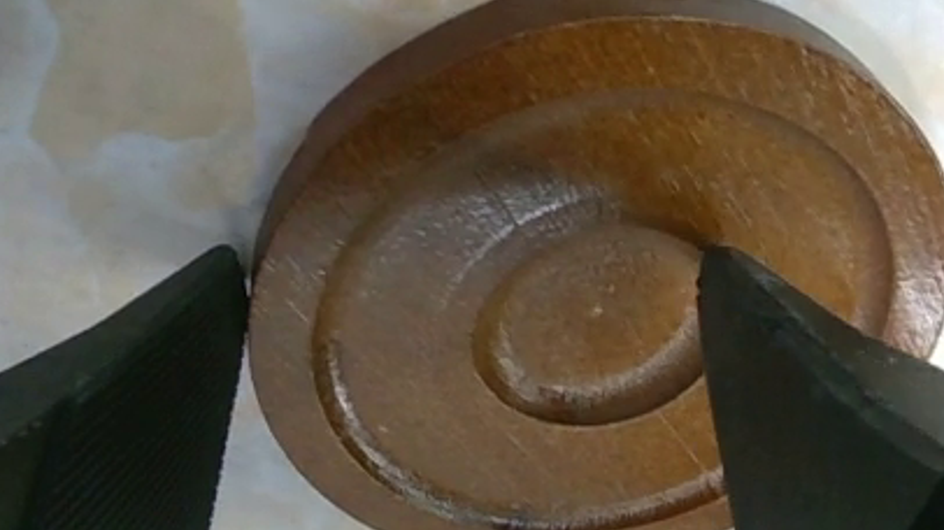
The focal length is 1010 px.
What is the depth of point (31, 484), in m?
0.076
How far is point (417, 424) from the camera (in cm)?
16.1
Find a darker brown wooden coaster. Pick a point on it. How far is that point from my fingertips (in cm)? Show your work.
Where the fingertips would meet: pixel (472, 275), depth ~ 14.9 cm
Darker brown wooden coaster: pixel (617, 126), depth ~ 13.7 cm
Forward = object depth - fingertip depth = 13.7 - 14.9 = -1.2 cm
Right of the fingertips ~ 2.0 cm
Down from the fingertips ~ -2.2 cm
Total distance = sqrt(forward**2 + right**2 + down**2) = sqrt((-1.2)**2 + 2.0**2 + (-2.2)**2) = 3.2 cm
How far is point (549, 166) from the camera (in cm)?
13.9
